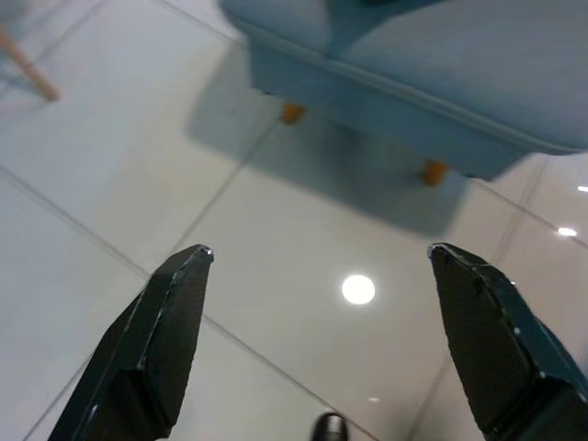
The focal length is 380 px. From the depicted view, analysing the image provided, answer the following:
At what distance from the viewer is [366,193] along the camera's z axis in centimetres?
86.5

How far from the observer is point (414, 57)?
19.23 inches

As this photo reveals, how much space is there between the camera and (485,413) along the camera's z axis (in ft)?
0.258

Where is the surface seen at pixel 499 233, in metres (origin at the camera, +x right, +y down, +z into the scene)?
(0.458, 0.033, 0.838)

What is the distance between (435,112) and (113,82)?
0.777 meters

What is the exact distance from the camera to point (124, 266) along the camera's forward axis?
792 mm

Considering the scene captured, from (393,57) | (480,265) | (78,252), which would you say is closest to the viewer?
(480,265)

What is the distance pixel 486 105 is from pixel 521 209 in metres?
0.480

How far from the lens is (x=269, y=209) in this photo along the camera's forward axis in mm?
846

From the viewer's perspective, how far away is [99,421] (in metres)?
0.061

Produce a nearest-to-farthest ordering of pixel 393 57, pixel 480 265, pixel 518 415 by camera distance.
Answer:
pixel 518 415
pixel 480 265
pixel 393 57

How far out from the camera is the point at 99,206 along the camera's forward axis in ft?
2.737

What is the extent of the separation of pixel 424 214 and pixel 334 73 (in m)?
0.433

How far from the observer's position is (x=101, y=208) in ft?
2.735

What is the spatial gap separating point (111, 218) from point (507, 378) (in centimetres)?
87.4

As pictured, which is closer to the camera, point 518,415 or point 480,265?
point 518,415

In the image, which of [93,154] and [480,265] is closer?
[480,265]

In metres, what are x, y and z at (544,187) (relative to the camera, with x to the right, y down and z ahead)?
(0.583, -0.072, 0.872)

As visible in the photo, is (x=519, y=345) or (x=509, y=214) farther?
(x=509, y=214)

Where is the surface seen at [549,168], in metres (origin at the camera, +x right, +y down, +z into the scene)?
(0.606, -0.119, 0.886)

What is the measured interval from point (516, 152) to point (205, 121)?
658 mm

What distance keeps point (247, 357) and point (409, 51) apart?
0.597 m

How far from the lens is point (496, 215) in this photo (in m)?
0.851
